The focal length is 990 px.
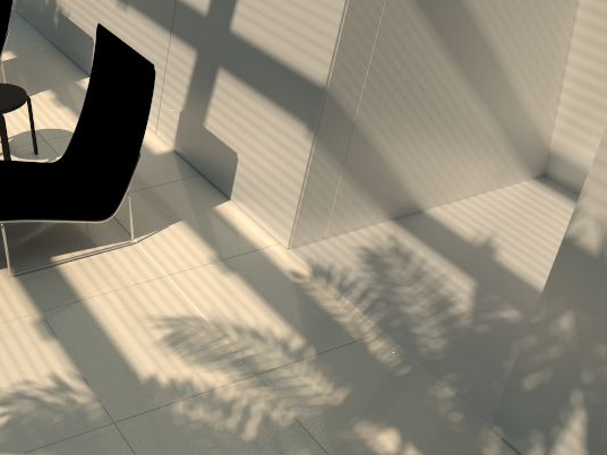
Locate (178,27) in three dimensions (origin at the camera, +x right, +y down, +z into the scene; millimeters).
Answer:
(-930, -1460, 7446)

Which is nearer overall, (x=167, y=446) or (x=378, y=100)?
(x=167, y=446)

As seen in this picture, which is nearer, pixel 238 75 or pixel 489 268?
pixel 489 268

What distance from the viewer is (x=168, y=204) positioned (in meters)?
6.85

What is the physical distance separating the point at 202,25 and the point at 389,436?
11.7ft

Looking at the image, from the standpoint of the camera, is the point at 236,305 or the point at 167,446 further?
the point at 236,305

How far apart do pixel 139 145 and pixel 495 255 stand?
7.62 feet

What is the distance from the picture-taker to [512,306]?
5.86 metres

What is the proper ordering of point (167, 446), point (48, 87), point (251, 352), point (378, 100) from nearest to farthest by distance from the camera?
point (167, 446) → point (251, 352) → point (378, 100) → point (48, 87)

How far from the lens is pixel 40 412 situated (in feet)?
16.0

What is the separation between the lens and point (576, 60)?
270 inches

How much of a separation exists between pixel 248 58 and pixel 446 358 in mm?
2477

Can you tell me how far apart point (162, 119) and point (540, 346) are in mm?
4044

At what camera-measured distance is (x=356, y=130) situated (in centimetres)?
622

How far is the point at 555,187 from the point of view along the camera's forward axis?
23.6 feet

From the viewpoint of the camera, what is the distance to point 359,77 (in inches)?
238

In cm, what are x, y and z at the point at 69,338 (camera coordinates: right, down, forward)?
(-131, 62, 544)

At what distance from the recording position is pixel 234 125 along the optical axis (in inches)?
269

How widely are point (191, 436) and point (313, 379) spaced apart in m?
0.77

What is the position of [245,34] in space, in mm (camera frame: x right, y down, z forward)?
(-392, -1254, 6669)

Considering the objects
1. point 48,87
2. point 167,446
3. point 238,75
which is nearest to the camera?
point 167,446

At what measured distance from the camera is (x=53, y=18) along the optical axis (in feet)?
31.4

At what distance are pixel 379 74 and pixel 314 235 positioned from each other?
1077 millimetres
